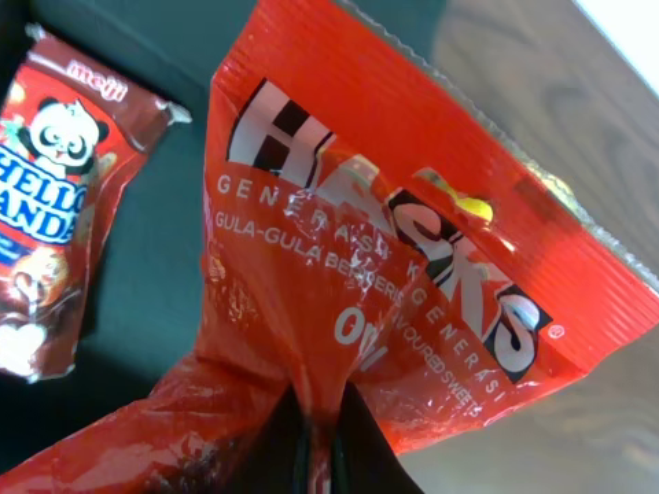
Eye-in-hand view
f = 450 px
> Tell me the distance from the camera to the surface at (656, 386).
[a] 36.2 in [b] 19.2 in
b
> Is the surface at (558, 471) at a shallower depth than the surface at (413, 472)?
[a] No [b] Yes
a
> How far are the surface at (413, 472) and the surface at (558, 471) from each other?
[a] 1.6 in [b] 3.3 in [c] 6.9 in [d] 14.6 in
c
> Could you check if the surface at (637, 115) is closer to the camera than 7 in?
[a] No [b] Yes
a
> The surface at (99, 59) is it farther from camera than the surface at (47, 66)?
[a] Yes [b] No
a
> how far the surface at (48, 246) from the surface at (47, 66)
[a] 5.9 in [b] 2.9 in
b
